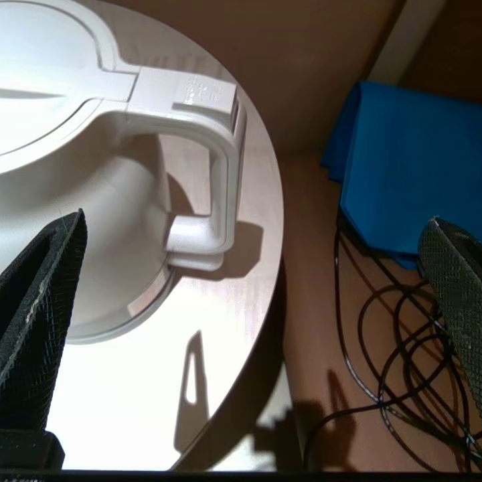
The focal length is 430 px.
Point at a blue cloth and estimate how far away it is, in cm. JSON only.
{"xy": [430, 156], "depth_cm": 62.2}
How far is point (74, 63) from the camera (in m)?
0.172
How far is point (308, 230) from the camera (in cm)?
70.4
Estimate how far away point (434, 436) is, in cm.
55.8
